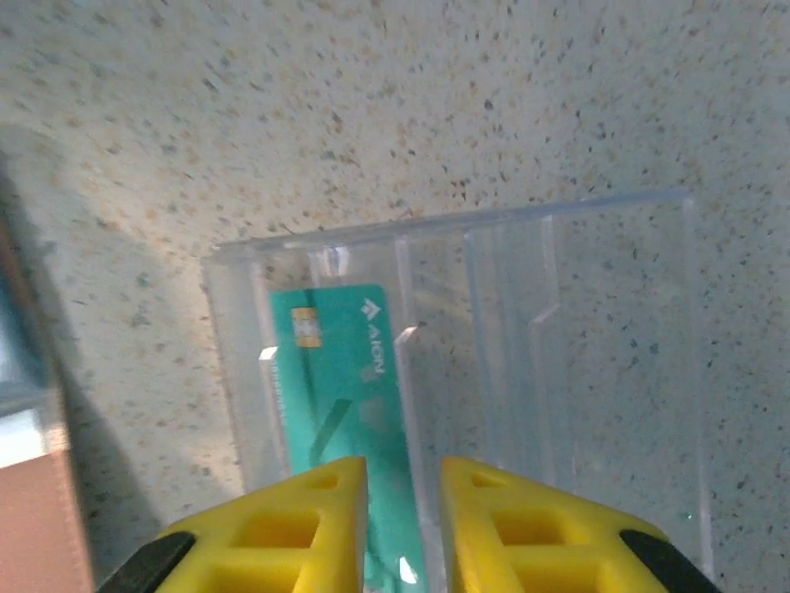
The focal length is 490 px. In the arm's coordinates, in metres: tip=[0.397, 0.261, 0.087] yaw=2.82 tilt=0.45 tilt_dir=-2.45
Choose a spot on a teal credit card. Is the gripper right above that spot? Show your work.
Teal credit card: at (336, 367)
Where the gripper would land: (375, 432)
Gap right in the image ≈ -0.008 m
Gap up in the image ≈ 0.015 m
Image right, in the arm's axes = (cos(yaw), sin(yaw)) = (cos(2.82), sin(2.82)) = (-0.949, 0.316)
Image up, in the arm's axes = (-sin(yaw), cos(yaw)) = (-0.316, -0.949)
Move = gap right * image right + gap up * image up = -0.008 * (-0.949, 0.316) + 0.015 * (-0.316, -0.949) = (0.003, -0.017) m
Target = tip + move = (0.397, 0.261) + (0.003, -0.017) = (0.400, 0.244) m
Length of the move = sqrt(0.003^2 + (-0.017)^2) = 0.017 m
Lined up (within 0.02 m)? 0.017 < 0.02, so yes
